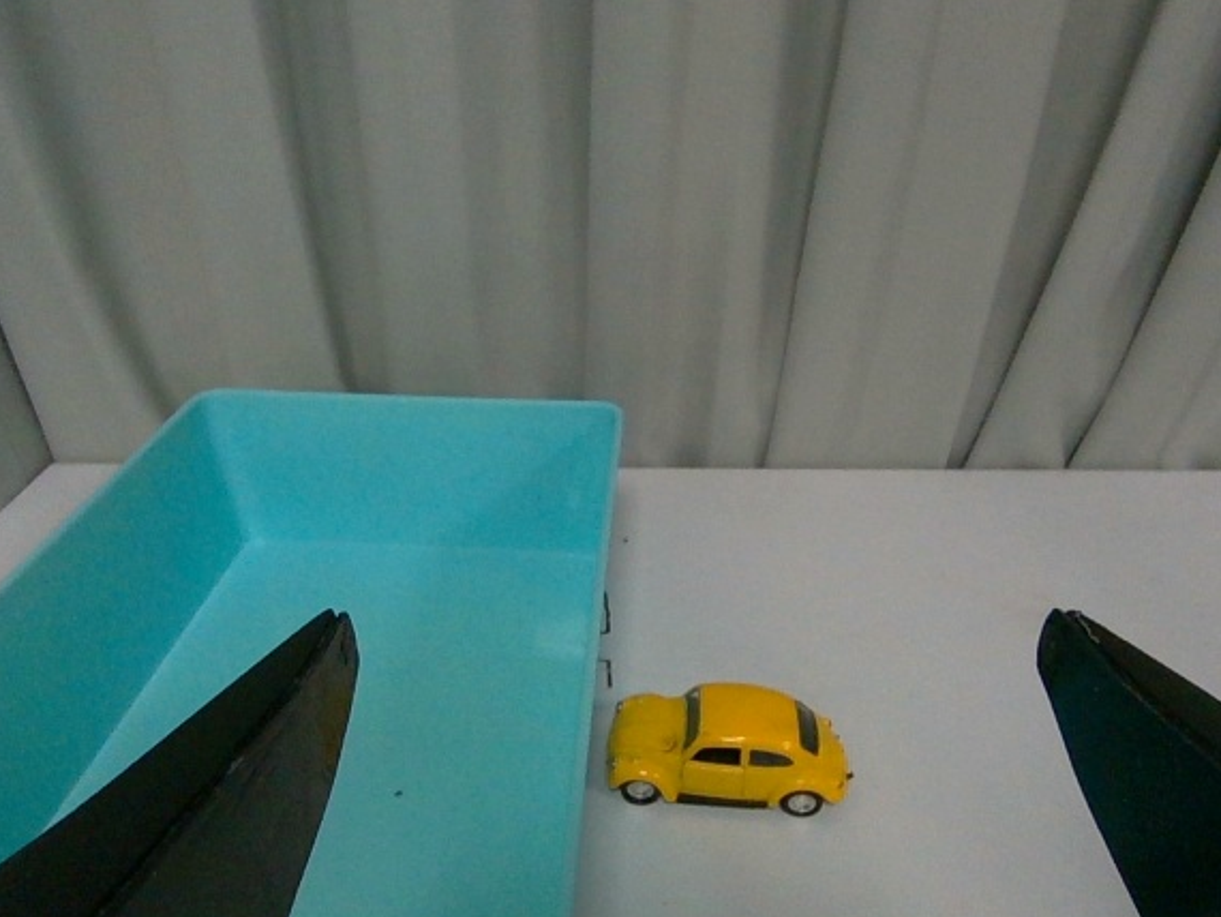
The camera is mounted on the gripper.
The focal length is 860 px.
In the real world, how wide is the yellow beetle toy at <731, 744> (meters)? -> Around 0.050 meters across.
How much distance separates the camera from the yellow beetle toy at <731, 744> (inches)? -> The depth is 14.1 inches.
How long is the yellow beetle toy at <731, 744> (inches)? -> I make the yellow beetle toy at <731, 744> about 4.1 inches.
